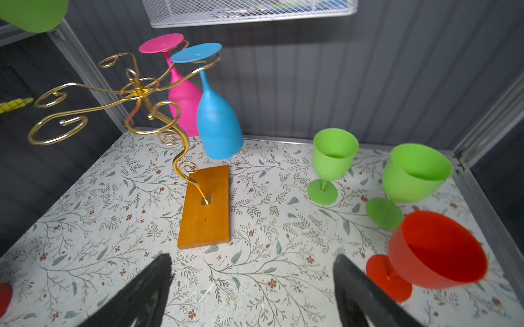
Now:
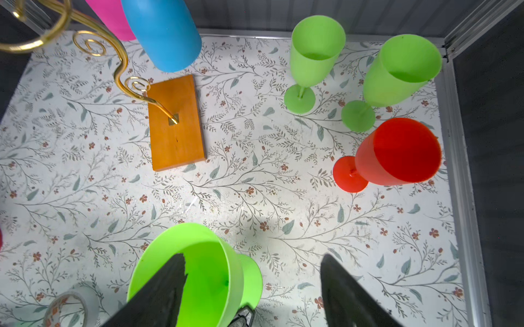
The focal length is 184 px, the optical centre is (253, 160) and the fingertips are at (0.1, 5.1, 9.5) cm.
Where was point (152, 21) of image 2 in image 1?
[215, 125]
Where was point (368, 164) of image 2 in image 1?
[406, 261]
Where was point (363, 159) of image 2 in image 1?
[398, 256]
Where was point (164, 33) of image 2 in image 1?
[220, 133]
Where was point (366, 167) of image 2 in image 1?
[405, 265]
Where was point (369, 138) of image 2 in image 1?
[399, 230]
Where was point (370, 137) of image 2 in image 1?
[400, 229]
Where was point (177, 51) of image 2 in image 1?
[226, 146]
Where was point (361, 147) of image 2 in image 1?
[392, 240]
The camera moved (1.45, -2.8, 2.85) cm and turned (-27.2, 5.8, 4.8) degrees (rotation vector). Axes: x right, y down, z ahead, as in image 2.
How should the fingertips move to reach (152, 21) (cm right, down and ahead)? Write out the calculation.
In image 1: (215, 125)
Lens distortion: small
Corrected for the turn = (215, 125) rotated by (27.2, -5.8, -4.8) degrees = (175, 19)
Disparity in x = 175 − 152 = 23 px
Pixels from centre = 175 − 253 = -78 px
Depth = (focal length × move right − pixels from centre × move ahead) / disparity = (184 × 1.45 − (-78) × 2.85) / 23 = (266.8 − (-222.3)) / 23 = 489.1 / 23 = 21.3 cm
Right of the camera ≈ -11.7 cm
Down from the camera ≈ -15.1 cm
From the fingertips = (right, down, depth) − fingertips = (-11.7, -15.1, 21.3) − (0.1, 5.1, 9.5) = (-11.8, -20.2, 11.8) cm
Is that point where the fingertips would close? no
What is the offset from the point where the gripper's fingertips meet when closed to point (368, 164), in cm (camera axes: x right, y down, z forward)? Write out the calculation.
In image 1: (406, 261)
Lens distortion: small, but non-square pixels can throw off triangulation
Estimated depth ≈ 26.0 cm
Right of the camera = (x − centre x) × depth / focal length = (368 − 253) × 26.0 / 184 = 16.2 cm
Down from the camera = (y − centre y) × depth / focal length = (164 − 160) × 26.0 / 184 = 0.6 cm
From the fingertips = (right, down, depth) − fingertips = (16.2, 0.6, 26.0) − (0.1, 5.1, 9.5) = (16.1, -4.5, 16.5) cm
Is that point where the fingertips would close? no
